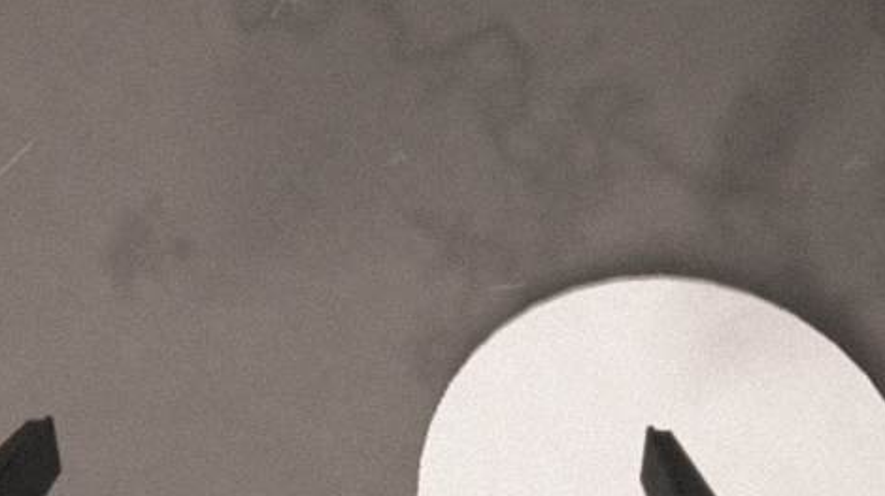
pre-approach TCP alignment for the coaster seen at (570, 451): 3.8 cm right, then 1.3 cm down
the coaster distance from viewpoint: 14.5 cm
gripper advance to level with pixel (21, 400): 3.8 cm
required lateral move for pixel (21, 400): left
